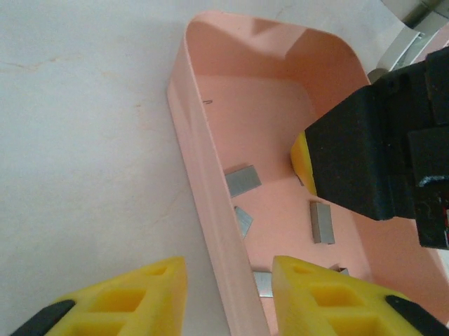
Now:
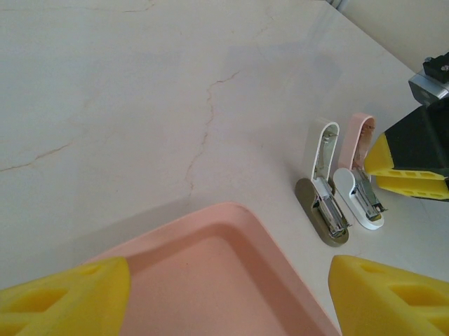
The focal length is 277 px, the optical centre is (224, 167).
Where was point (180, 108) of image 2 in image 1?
out of view
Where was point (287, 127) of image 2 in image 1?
[365, 26]
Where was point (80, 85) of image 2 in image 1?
out of view
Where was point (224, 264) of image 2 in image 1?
[298, 109]
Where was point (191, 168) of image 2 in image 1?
[281, 15]
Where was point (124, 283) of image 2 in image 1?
on the gripper
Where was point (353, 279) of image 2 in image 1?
on the gripper
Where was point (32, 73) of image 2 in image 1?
out of view
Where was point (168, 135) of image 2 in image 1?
out of view
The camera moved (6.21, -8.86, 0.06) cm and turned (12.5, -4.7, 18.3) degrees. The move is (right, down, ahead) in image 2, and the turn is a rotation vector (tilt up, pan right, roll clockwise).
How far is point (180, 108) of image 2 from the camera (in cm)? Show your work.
Match in image 1: out of view, so can't triangulate
Depth ≈ 29.3 cm
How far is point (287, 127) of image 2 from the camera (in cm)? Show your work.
Match in image 1: (365, 26)
Lens distortion: small
Corrected for the turn = (365, 26) rotated by (-12.5, 4.7, -18.3) degrees = (339, 54)
Disparity in y = 54 − 127 = -73 px
Pixels from centre = 54 − 167 = -113 px
Depth = (focal length × move down − pixels from centre × move ahead) ÷ disparity = (277 × (-8.86) − (-113) × 0.06) ÷ (-73) = (-2454.22 − (-6.78)) ÷ (-73) = -2447.44 ÷ (-73) = 33.5 cm
